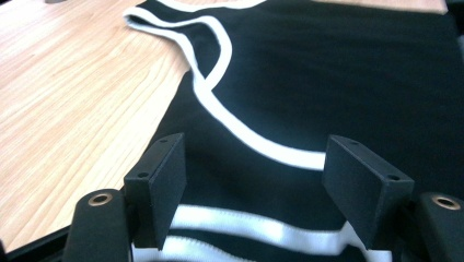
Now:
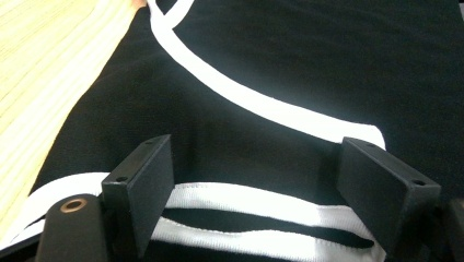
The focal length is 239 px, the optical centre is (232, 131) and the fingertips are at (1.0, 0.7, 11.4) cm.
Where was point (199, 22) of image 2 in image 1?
[233, 82]
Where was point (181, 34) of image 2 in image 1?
[218, 94]
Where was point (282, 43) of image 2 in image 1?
[304, 99]
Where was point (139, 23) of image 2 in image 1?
[185, 85]
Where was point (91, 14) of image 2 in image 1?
[146, 78]
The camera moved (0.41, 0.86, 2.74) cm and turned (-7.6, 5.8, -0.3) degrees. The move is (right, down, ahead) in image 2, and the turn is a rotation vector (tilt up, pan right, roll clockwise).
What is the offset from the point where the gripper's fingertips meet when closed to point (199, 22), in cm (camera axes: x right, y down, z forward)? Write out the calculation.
Match in image 1: (233, 82)
Lens distortion: small, but the point shifts too little to triangulate reliably
Estimated depth ≈ 16.0 cm
Right of the camera = (x - centre x) × depth / focal length = (199 - 232) × 16.0 / 239 = -2.2 cm
Down from the camera = (y - centre y) × depth / focal length = (22 - 131) × 16.0 / 239 = -7.3 cm
From the fingertips = (right, down, depth) - fingertips = (-2.2, -7.3, 16.0) - (1.0, 0.7, 11.4) = (-3.2, -8.0, 4.6) cm
Between the fingers? no
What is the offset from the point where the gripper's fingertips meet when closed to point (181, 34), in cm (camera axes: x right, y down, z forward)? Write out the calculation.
Match in image 1: (218, 94)
Lens distortion: small
With the camera's turn undone = (218, 94) rotated by (7.6, -5.8, 0.3) degrees = (193, 60)
Disparity in y = 60 - 34 = 26 px
Pixels from centre = 60 - 131 = -71 px
Depth = (focal length × move down - pixels from centre × move ahead) / disparity = (239 × 0.86 - (-71) × 2.74) / 26 = (205.54 - (-194.54)) / 26 = 400.08 / 26 = 15.4 cm
Right of the camera = (x - centre x) × depth / focal length = (181 - 232) × 15.4 / 239 = -3.3 cm
Down from the camera = (y - centre y) × depth / focal length = (34 - 131) × 15.4 / 239 = -6.3 cm
From the fingertips = (right, down, depth) - fingertips = (-3.3, -6.3, 15.4) - (1.0, 0.7, 11.4) = (-4.3, -7.0, 4.0) cm
Between the fingers? no
